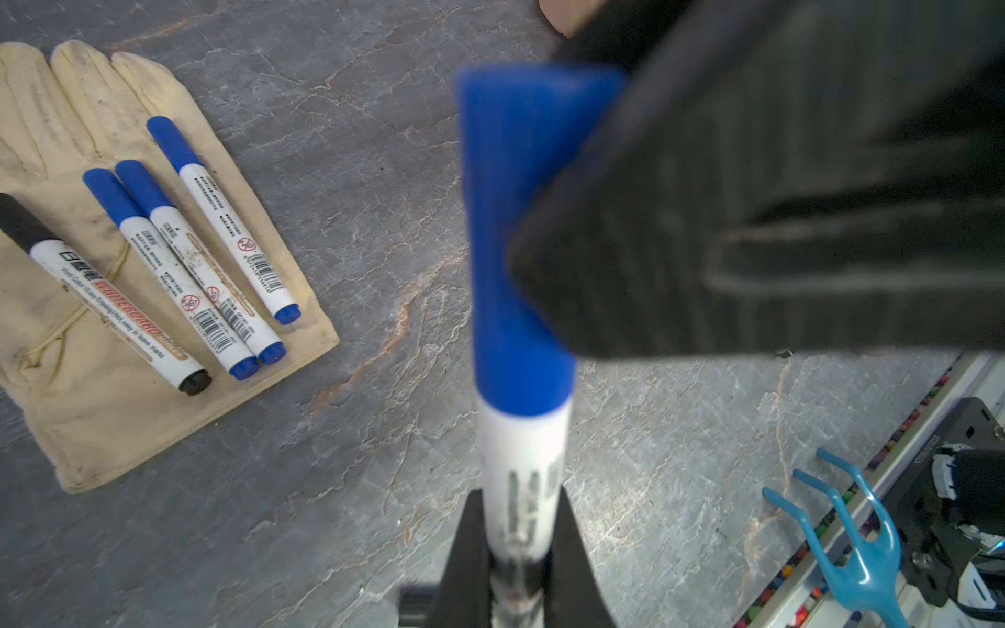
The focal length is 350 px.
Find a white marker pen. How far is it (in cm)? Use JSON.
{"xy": [169, 138], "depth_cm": 20.7}
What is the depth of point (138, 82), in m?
0.222
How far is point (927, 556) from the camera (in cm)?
27.3
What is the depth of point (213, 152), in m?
0.223
